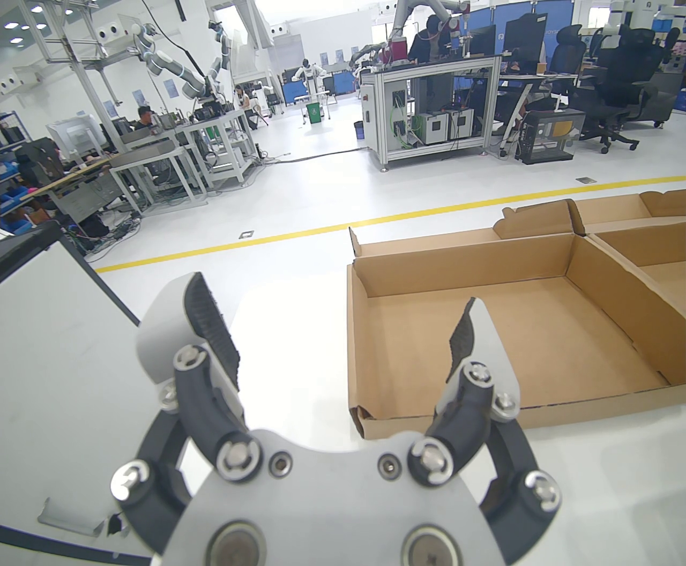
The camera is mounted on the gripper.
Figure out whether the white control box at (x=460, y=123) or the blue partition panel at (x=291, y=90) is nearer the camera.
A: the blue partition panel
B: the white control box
B: the white control box

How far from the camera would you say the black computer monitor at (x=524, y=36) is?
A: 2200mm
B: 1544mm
A: 2200mm

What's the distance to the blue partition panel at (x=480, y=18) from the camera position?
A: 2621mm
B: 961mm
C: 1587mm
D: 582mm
A: 2621mm

